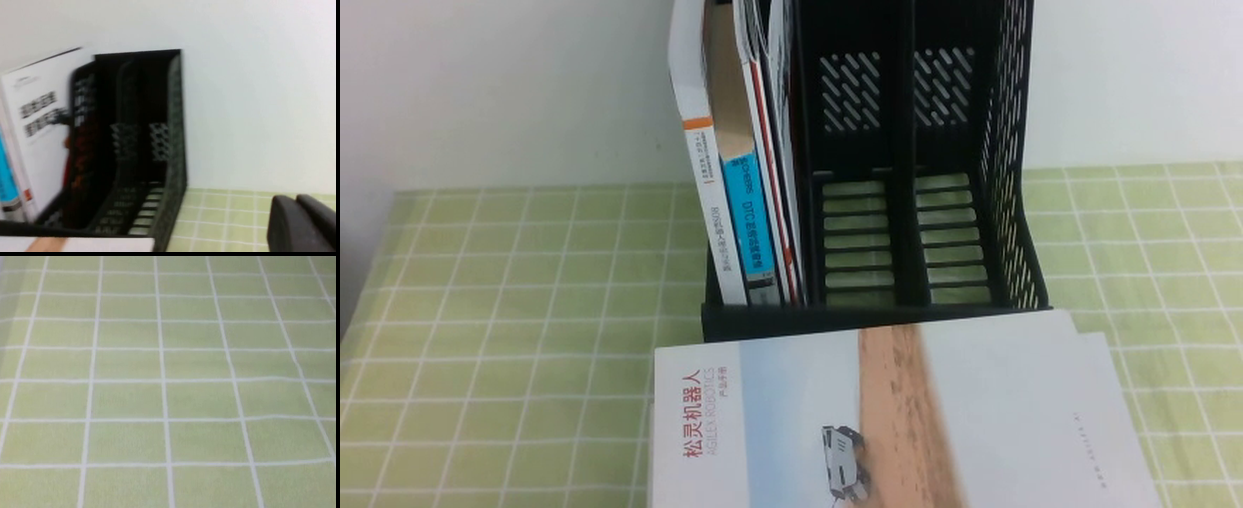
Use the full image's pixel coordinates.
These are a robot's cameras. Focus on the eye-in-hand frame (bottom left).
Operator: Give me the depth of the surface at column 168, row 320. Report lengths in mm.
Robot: 490 mm
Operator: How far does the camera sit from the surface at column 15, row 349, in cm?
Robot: 44.7 cm
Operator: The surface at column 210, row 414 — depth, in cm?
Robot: 39.2 cm
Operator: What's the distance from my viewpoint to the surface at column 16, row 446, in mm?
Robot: 361 mm
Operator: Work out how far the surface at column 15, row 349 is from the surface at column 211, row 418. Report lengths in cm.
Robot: 15.9 cm
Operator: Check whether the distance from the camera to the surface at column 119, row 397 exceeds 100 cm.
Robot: No
